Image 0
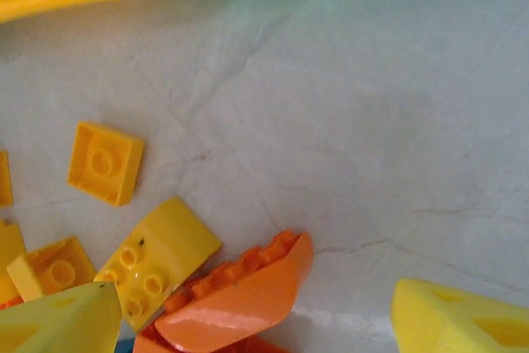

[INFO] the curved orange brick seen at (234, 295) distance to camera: 13 centimeters
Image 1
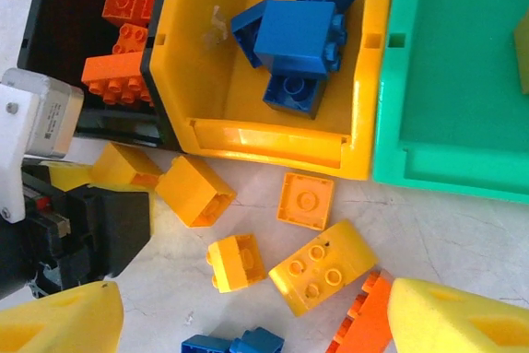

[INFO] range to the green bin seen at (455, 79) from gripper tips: 19 centimeters
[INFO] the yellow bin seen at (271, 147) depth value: 21 centimeters
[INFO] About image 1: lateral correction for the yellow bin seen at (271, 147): Right
